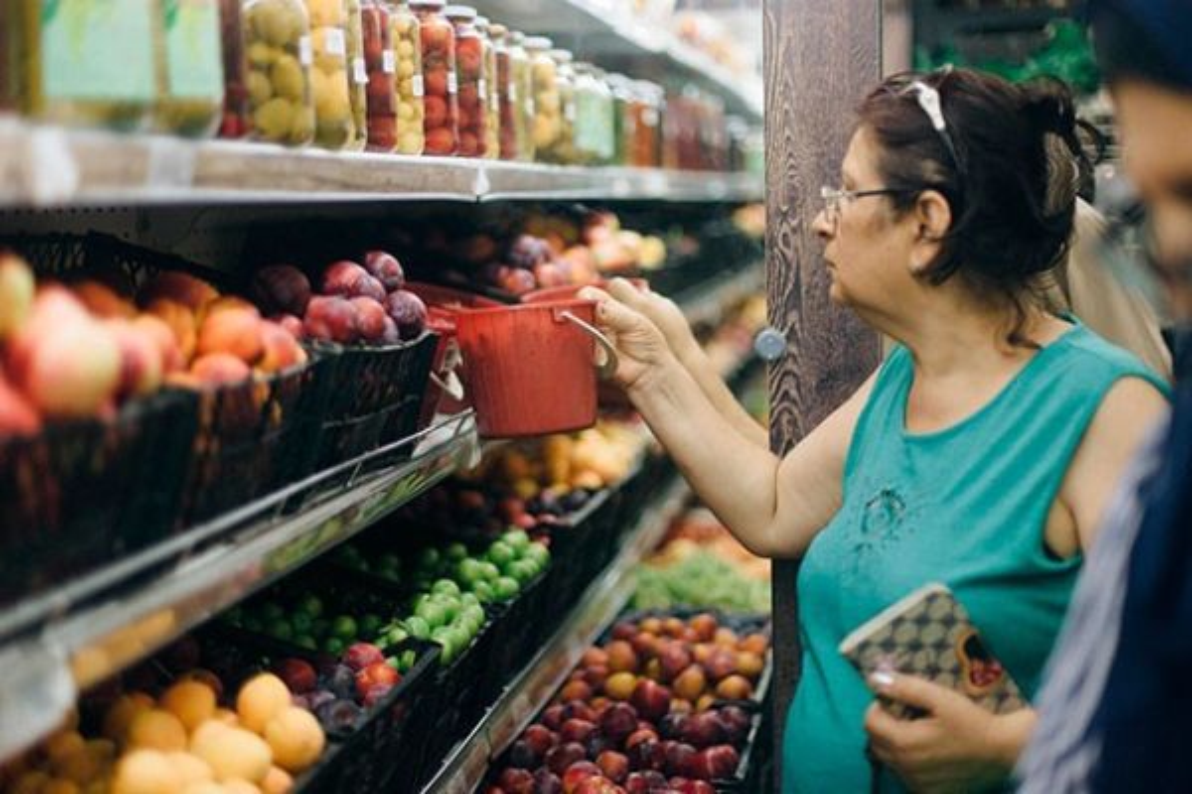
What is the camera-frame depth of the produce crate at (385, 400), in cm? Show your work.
Edges: (435, 333), (316, 469)
Physical size parallel to the image plane ≈ 23.4 cm
Apparent size = √((435 - 316)² + (469 - 333)²) = 181 px
Focal length ≈ 1560 px
Distance = focal length · physical size / apparent size = 1560 · 23.4 / 181 = 201.7 cm
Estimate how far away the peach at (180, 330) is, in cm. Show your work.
Edges: (150, 302), (194, 355)
Physical size parallel to the image plane ≈ 7.6 cm
Apparent size = √((194 - 150)² + (355 - 302)²) = 69 px
Distance = focal length · physical size / apparent size = 1560 · 7.6 / 69 = 171.8 cm
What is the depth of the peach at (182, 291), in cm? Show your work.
Edges: (146, 283), (220, 297)
Physical size parallel to the image plane ≈ 9.0 cm
Apparent size = √((220 - 146)² + (297 - 283)²) = 75 px
Distance = focal length · physical size / apparent size = 1560 · 9.0 / 75 = 187.2 cm
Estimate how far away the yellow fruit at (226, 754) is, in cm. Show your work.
Edges: (192, 733), (268, 771)
Physical size parallel to the image plane ≈ 9.5 cm
Apparent size = √((268 - 192)² + (771 - 733)²) = 85 px
Distance = focal length · physical size / apparent size = 1560 · 9.5 / 85 = 174.4 cm
